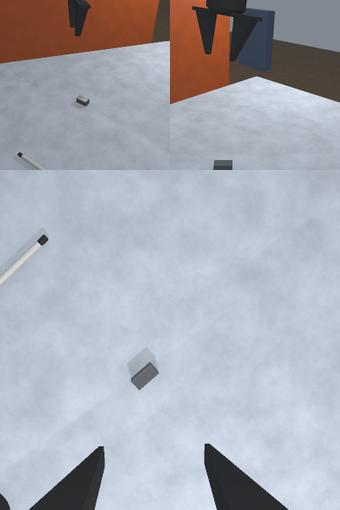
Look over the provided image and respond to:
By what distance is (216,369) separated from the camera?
1.215ft

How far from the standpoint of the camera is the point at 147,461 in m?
0.370

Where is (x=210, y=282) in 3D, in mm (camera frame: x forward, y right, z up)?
(361, 57, 81)

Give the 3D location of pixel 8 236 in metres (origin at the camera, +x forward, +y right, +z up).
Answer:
(0.329, -0.216, 0.138)

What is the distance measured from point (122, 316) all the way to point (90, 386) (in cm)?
10.9

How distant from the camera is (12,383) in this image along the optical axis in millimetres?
342

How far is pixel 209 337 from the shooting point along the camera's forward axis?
0.366 meters

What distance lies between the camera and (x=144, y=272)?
0.350 m

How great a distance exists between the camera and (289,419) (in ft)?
1.270

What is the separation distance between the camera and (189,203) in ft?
1.148

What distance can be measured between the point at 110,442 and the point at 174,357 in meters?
0.154

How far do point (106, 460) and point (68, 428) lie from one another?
2.84 inches

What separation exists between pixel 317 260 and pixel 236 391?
0.222m

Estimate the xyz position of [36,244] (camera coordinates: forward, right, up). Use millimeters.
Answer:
(325, -175, 125)

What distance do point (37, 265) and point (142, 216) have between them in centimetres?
15.7

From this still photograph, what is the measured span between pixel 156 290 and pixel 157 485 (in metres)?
0.286

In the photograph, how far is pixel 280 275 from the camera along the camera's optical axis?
37.0 centimetres

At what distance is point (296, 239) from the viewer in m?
0.369
